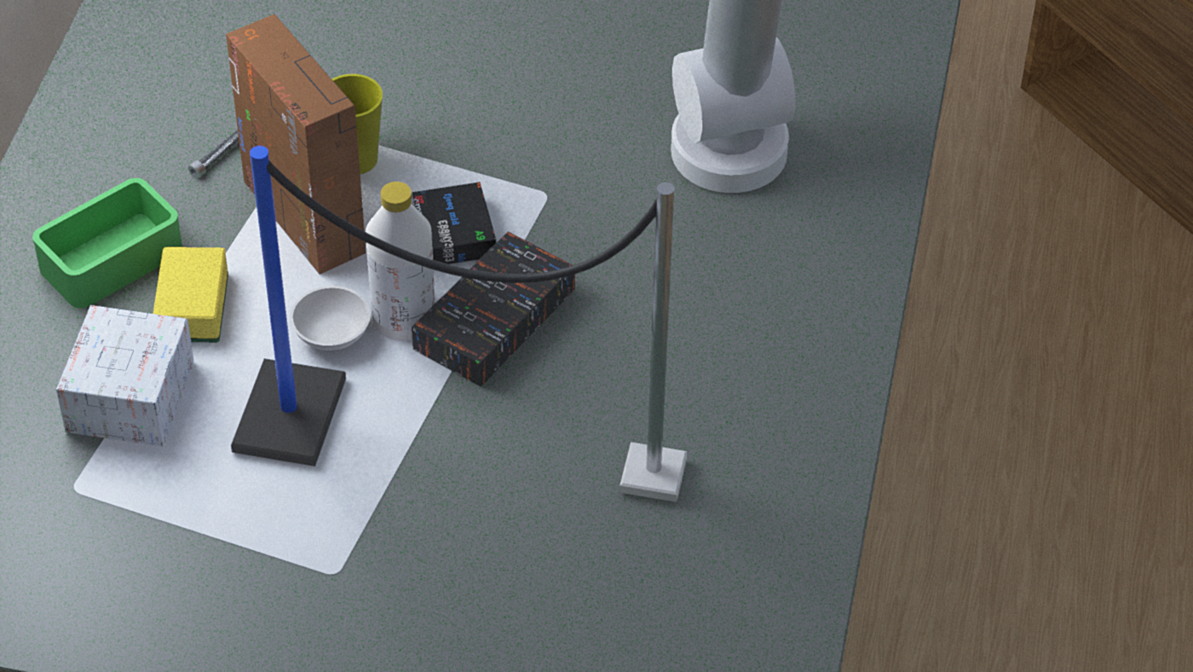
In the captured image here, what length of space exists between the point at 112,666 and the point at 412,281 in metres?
0.491

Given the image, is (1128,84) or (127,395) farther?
(1128,84)

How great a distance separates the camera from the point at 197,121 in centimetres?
294.7

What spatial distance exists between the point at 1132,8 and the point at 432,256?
1733 mm

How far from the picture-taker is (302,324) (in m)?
2.732

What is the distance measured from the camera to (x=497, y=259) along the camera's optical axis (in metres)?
2.761

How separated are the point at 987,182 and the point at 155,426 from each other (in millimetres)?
1824

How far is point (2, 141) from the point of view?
331.2 centimetres

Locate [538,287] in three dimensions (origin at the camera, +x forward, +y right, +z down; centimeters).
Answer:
(273.5, -6.0, -4.9)

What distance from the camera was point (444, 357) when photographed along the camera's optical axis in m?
2.699

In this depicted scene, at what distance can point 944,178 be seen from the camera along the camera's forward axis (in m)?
4.091

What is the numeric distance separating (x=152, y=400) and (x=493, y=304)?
0.363m

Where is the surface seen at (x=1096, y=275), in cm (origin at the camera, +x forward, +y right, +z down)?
(395.9, 74.1, -8.9)

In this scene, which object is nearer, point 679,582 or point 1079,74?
point 679,582

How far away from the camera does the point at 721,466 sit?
2.629 meters

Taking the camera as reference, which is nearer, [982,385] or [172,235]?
[172,235]

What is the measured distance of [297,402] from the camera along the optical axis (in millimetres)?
2658
